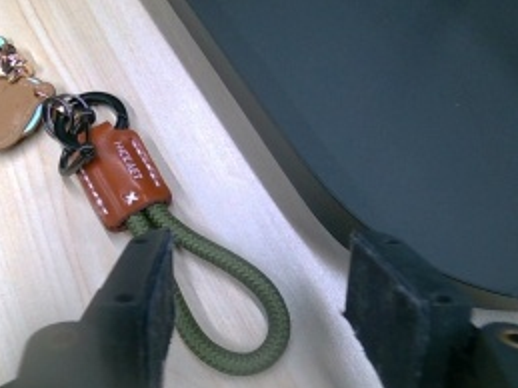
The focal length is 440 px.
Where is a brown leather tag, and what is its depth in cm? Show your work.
Pixel: (123, 181)
Opposite edges: (84, 191), (148, 155)
Size in pixels = sqrt((148 - 84)^2 + (191 - 155)^2) = 73 px
Physical size ≈ 2.6 cm
Distance = focal length * physical size / size in pixels = 440 * 2.6 / 73 = 15.7 cm
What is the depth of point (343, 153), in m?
0.150
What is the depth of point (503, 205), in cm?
14.0
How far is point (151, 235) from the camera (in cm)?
9.7
